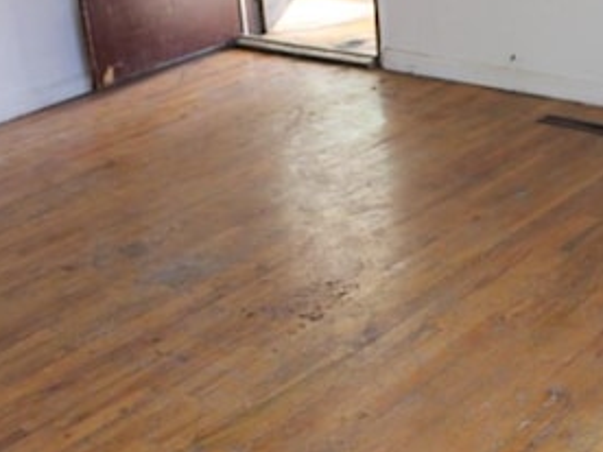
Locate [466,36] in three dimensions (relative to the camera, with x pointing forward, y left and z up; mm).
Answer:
(5442, -746, 861)

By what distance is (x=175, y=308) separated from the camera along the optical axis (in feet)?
12.1

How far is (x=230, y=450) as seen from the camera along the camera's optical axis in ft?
9.71

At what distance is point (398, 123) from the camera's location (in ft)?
16.7

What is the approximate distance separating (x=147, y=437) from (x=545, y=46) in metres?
2.88

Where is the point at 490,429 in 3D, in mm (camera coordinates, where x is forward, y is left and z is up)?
(2925, -464, -501)

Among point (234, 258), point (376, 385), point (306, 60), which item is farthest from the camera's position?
point (306, 60)

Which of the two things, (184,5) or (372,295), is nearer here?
(372,295)

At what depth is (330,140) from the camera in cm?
495

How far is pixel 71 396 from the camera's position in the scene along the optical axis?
129 inches

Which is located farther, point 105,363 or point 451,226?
point 451,226

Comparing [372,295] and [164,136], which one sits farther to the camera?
[164,136]

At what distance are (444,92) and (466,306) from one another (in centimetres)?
206

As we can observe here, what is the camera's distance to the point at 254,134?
510 cm

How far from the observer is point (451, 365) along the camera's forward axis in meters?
3.22

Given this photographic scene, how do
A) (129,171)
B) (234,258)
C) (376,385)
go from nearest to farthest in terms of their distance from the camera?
(376,385), (234,258), (129,171)

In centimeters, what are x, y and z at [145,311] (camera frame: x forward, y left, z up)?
(370, 47, -26)

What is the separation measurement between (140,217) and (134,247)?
26 centimetres

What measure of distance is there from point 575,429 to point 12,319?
5.78ft

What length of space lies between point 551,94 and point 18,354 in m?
2.70

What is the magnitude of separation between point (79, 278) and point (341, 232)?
86 centimetres

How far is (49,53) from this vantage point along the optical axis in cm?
564

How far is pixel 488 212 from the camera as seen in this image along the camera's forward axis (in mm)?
4141
